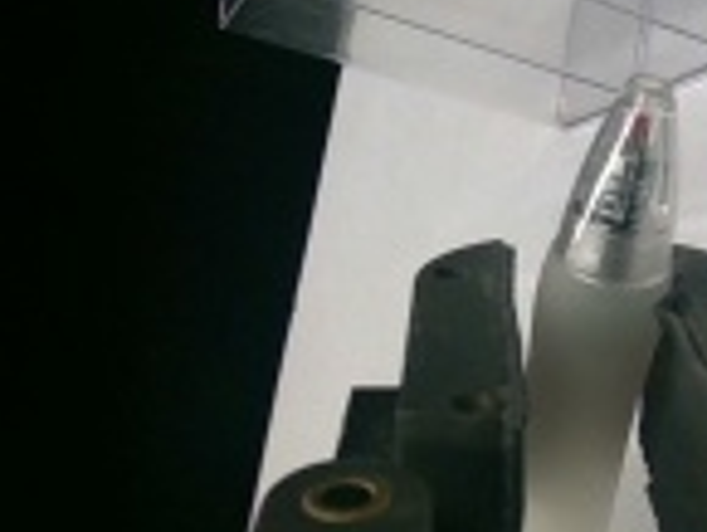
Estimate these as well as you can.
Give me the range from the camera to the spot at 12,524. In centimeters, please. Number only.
106.9

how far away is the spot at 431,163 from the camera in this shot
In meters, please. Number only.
0.398

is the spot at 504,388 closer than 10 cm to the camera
Yes.

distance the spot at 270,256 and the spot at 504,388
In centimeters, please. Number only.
109.9

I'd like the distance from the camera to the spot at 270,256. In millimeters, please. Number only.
1173

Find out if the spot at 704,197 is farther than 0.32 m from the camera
No.

